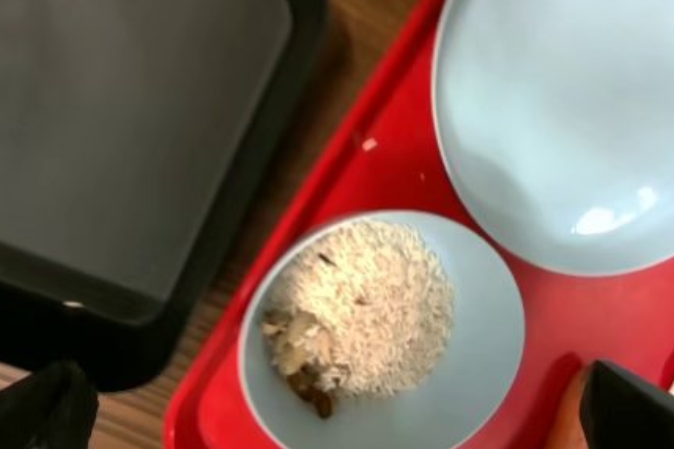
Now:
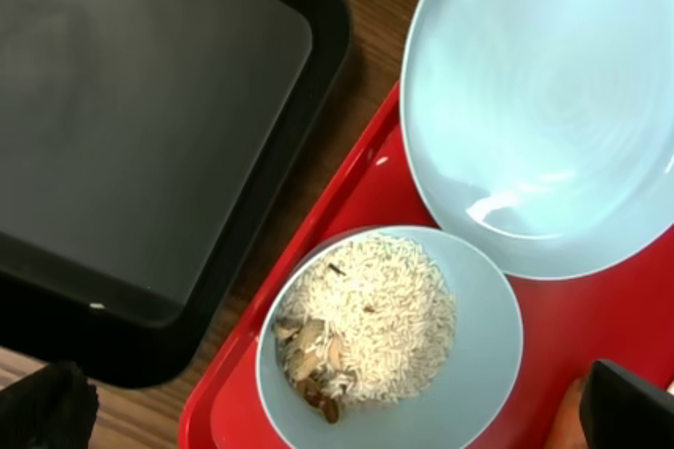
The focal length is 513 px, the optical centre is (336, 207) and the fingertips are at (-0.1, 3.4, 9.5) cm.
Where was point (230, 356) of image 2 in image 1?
[216, 352]
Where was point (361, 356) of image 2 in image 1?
[353, 351]
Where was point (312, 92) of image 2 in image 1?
[291, 72]
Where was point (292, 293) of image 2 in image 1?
[279, 284]
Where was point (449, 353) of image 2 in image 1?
[447, 343]
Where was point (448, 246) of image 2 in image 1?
[446, 232]
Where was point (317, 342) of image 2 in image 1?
[306, 336]
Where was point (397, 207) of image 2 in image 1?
[390, 191]
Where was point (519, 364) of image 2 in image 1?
[520, 358]
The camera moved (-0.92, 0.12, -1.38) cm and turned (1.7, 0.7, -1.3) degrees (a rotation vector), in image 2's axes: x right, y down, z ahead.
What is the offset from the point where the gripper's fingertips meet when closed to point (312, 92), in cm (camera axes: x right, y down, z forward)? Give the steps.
In image 1: (291, 72)
Lens distortion: small
With the camera's turn undone = (291, 72) rotated by (-1.7, -0.7, 1.3) degrees = (288, 87)
Disparity in x = 288 - 312 = -24 px
Pixels from centre = 288 - 336 = -48 px
Depth = (focal length × move right - pixels from centre × move ahead) / disparity = (513 × (-0.92) - (-48) × (-1.38)) / (-24) = (-471.96 - 66.24) / (-24) = -538.2 / (-24) = 22.4 cm
Right of the camera = (x - centre x) × depth / focal length = (312 - 336) × 22.4 / 513 = -1.0 cm
Down from the camera = (y - centre y) × depth / focal length = (92 - 207) × 22.4 / 513 = -5.0 cm
From the fingertips = (right, down, depth) - fingertips = (-1.0, -5.0, 22.4) - (-0.1, 3.4, 9.5) = (-0.9, -8.4, 12.9) cm
Is that point where the fingertips would close? no
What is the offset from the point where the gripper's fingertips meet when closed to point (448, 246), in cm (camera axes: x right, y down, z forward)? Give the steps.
In image 1: (446, 232)
Lens distortion: small
With the camera's turn undone = (446, 232) rotated by (-1.7, -0.7, 1.3) degrees = (439, 250)
Disparity in x = 439 - 448 = -9 px, too small to triangulate
Estimated depth ≈ 23.7 cm
Right of the camera = (x - centre x) × depth / focal length = (448 - 336) × 23.7 / 513 = 5.2 cm
Down from the camera = (y - centre y) × depth / focal length = (246 - 207) × 23.7 / 513 = 1.8 cm
From the fingertips = (right, down, depth) - fingertips = (5.2, 1.8, 23.7) - (-0.1, 3.4, 9.5) = (5.3, -1.6, 14.2) cm
Is that point where the fingertips would close? no
